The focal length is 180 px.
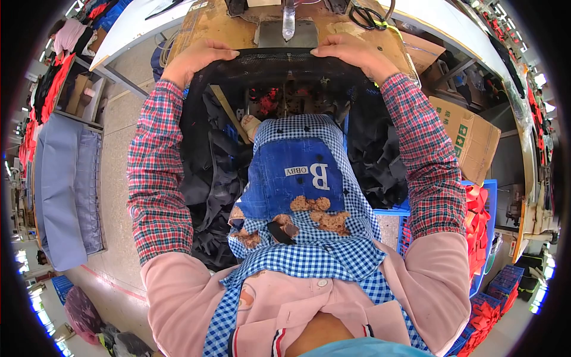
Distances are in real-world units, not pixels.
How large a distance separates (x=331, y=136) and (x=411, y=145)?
21.9 cm

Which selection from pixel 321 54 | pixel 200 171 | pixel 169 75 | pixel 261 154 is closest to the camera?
pixel 169 75

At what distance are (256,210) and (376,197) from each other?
625 millimetres

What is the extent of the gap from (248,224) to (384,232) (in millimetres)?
970

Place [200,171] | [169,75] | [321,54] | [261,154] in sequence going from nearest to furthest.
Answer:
[169,75] → [321,54] → [261,154] → [200,171]

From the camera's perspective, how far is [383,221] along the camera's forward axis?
40.51 inches

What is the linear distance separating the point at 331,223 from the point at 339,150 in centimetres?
17.8

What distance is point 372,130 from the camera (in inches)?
26.94

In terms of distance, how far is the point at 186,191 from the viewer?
71.0 cm

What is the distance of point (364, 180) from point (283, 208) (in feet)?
1.612

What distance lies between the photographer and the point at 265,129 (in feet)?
1.479

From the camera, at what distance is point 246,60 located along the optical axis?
11.28 inches

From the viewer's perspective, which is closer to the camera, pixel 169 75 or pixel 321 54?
pixel 169 75

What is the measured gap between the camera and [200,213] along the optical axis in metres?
0.824

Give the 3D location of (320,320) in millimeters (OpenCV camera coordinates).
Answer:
(36, 147, 149)

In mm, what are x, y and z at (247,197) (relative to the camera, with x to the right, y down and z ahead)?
(-93, 39, 433)

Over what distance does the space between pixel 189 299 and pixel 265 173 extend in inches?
12.13

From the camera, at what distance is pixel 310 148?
1.370 ft

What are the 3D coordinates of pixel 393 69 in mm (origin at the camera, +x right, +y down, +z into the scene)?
(168, -175, 211)

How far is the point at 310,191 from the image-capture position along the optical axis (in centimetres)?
44.0

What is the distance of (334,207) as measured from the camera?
430 mm
